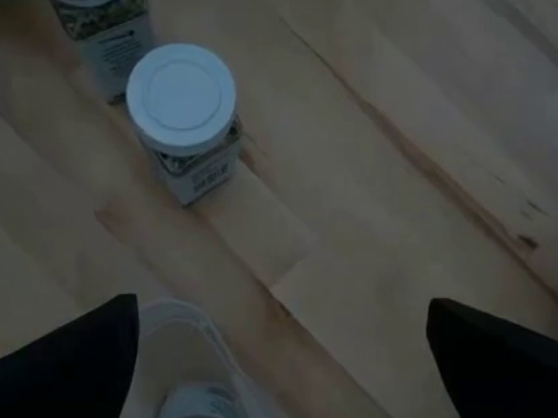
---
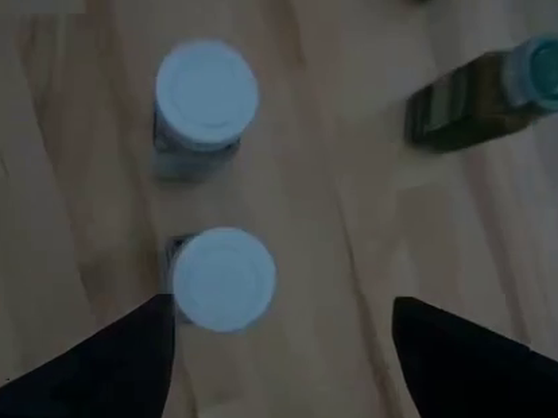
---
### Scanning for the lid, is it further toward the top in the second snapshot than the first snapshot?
no

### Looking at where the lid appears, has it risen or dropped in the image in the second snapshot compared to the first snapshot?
dropped

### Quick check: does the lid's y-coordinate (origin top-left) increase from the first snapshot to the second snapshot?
yes

